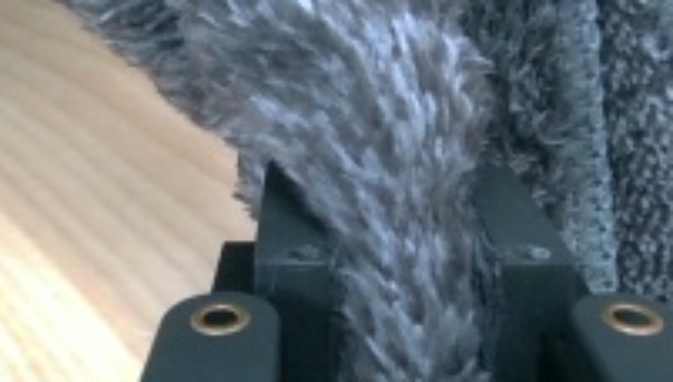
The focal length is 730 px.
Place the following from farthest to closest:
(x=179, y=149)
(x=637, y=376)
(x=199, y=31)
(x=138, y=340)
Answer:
(x=179, y=149)
(x=138, y=340)
(x=199, y=31)
(x=637, y=376)

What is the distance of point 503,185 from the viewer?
0.09 m

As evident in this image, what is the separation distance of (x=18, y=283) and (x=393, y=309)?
0.501 feet

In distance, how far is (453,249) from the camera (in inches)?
3.16

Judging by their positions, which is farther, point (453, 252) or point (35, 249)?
point (35, 249)

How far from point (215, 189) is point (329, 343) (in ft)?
0.42

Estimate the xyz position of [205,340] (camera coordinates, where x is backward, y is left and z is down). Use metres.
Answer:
(-0.069, 0.012, 0.014)

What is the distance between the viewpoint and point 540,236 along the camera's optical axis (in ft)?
0.27

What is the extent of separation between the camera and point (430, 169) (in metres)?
0.08

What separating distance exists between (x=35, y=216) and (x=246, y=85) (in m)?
0.14

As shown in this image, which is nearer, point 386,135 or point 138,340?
point 386,135

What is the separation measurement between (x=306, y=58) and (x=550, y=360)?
0.04m

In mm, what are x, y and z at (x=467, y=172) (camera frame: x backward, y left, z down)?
(-84, -15, -2)

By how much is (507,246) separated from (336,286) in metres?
0.02

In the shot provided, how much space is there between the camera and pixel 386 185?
0.08 m

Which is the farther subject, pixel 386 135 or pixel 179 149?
pixel 179 149

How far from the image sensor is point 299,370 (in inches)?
3.11

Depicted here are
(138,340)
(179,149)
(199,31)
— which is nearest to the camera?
(199,31)

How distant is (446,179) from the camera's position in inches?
3.21

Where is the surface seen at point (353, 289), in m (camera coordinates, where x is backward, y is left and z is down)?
(-0.080, -0.002, 0.011)

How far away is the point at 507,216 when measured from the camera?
0.09m

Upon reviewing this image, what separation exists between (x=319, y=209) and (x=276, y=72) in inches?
0.68

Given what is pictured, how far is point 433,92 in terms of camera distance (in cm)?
8.2
